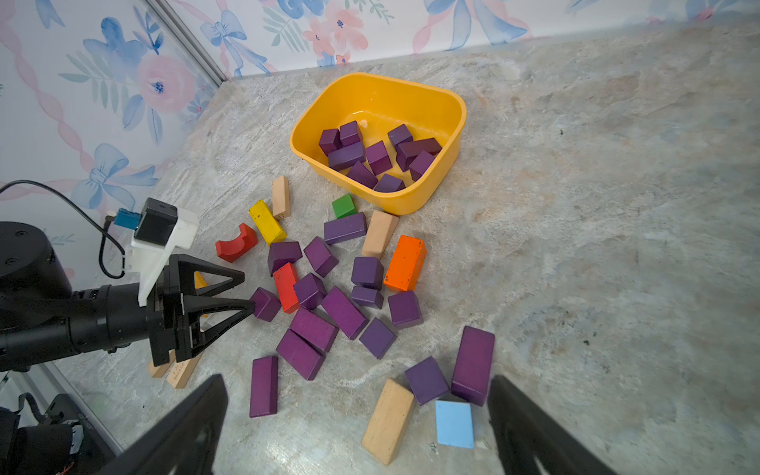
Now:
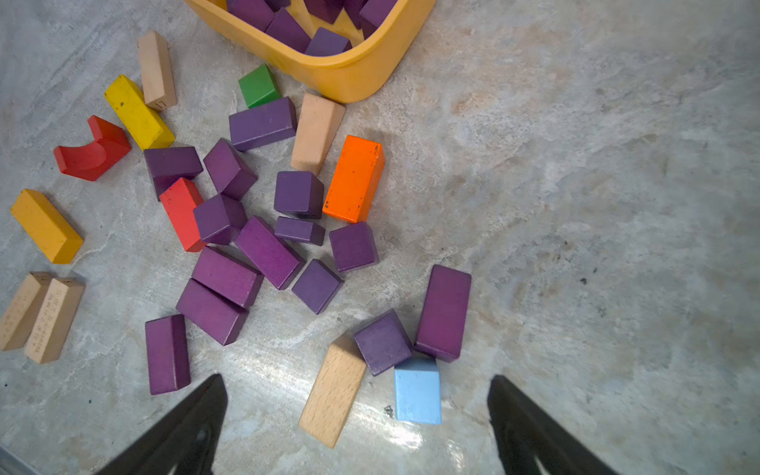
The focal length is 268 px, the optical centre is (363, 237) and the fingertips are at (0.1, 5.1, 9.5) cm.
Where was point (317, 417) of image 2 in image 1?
[375, 437]
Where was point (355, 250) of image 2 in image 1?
[406, 308]
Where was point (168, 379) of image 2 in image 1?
[263, 406]
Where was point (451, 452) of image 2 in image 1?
out of view
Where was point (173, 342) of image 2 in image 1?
[270, 376]
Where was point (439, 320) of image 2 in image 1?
[469, 365]
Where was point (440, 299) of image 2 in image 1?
[470, 351]
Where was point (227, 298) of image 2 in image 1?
[312, 344]
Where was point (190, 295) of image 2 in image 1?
[286, 341]
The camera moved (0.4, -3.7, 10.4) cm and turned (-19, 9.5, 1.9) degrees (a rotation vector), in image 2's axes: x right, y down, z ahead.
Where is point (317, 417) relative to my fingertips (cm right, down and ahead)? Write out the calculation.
Match in image 1: (375, 437)
Lens distortion: small
Without the rotation = (375, 437) rotated by (19, -9.5, -1.9) degrees = (336, 323)
Disparity in y = 323 - 417 = -94 px
Pixels from centre = 323 - 237 = 86 px
Depth = (focal length * move down - pixels from centre * move ahead) / disparity = (268 * (-3.7) - 86 * 10.4) / (-94) = (-991.6 - 894.4) / (-94) = -1886 / (-94) = 20.1 cm
Right of the camera: about -3.4 cm
Down from the camera: about 12.7 cm
Offset = (right, down, depth) - fingertips = (-3.4, 12.7, 20.1) - (0.1, 5.1, 9.5) = (-3.5, 7.6, 10.6) cm
Between the fingers? no
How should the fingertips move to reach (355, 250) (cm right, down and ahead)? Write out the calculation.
Match in image 1: (406, 308)
Lens distortion: small, but non-square pixels can throw off triangulation
Depth by eye: about 20.6 cm
Right of the camera = (x - centre x) * depth / focal length = (355 - 363) * 20.6 / 268 = -0.6 cm
Down from the camera = (y - centre y) * depth / focal length = (250 - 237) * 20.6 / 268 = 1.0 cm
Offset = (right, down, depth) - fingertips = (-0.6, 1.0, 20.6) - (0.1, 5.1, 9.5) = (-0.7, -4.1, 11.1) cm
Between the fingers? no
